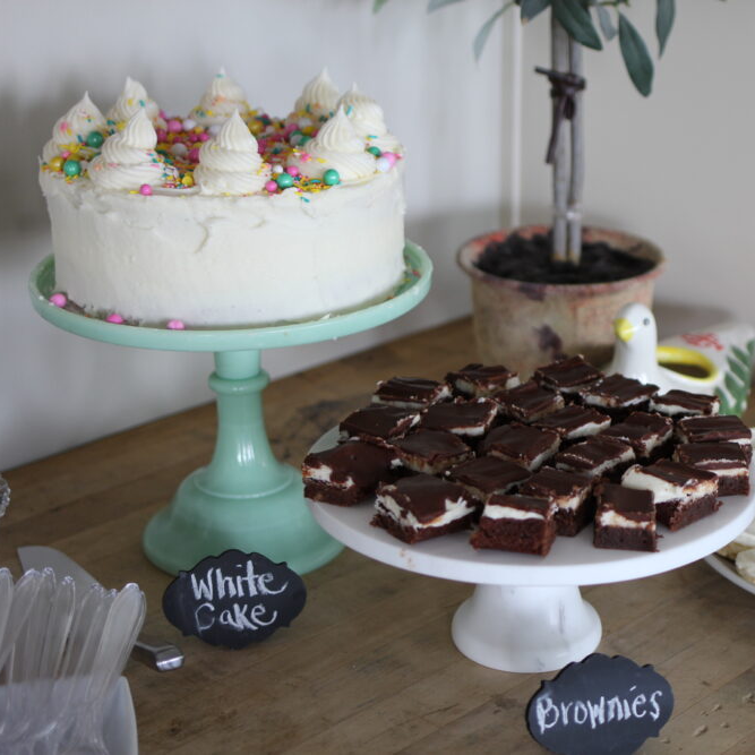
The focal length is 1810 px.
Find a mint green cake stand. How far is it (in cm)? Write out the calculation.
Pixel: (240, 445)
Edge pixels: (223, 550), (247, 329)
Size in the image = sqrt((247 - 223)^2 + (550 - 329)^2) = 222 px
True size: about 16.0 cm
Depth = focal length * true size / size in the image = 1810 * 16.0 / 222 = 130.5 cm
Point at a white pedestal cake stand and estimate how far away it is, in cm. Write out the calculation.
Pixel: (532, 586)
Edge pixels: (328, 532), (746, 525)
Size in the image = sqrt((746 - 328)^2 + (532 - 525)^2) = 418 px
True size: about 26.0 cm
Depth = focal length * true size / size in the image = 1810 * 26.0 / 418 = 112.6 cm
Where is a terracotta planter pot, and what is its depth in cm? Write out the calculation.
Pixel: (551, 307)
Edge pixels: (474, 320), (653, 284)
Size in the image = sqrt((653 - 474)^2 + (320 - 284)^2) = 183 px
True size: about 15.1 cm
Depth = focal length * true size / size in the image = 1810 * 15.1 / 183 = 149.3 cm
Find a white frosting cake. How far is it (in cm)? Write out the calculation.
Pixel: (223, 208)
Edge pixels: (50, 212), (403, 205)
Size in the image = sqrt((403 - 50)^2 + (212 - 205)^2) = 353 px
True size: about 23.6 cm
Depth = focal length * true size / size in the image = 1810 * 23.6 / 353 = 121.0 cm
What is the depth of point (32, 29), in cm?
136.3
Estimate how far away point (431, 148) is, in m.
1.694
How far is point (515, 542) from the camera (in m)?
1.087
